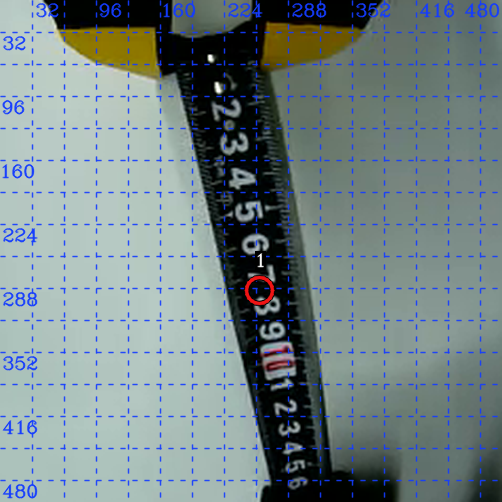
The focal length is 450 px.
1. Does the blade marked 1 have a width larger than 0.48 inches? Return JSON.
{"answer": true}
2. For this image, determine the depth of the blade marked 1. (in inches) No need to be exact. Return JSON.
{"answer_in": 5}
